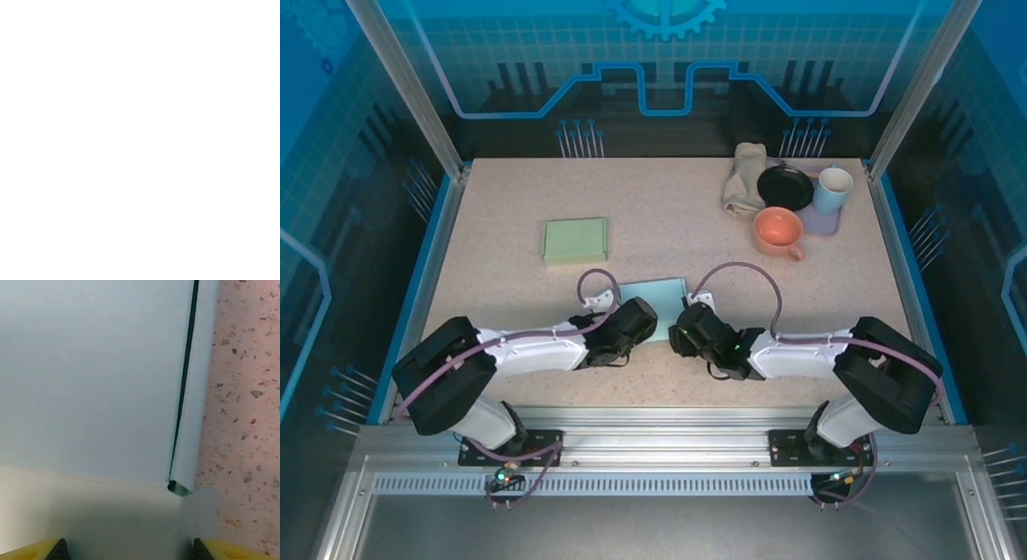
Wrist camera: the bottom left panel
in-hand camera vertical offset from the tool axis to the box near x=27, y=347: up by 5 centimeters
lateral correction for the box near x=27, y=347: left
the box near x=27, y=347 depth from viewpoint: 11 centimeters
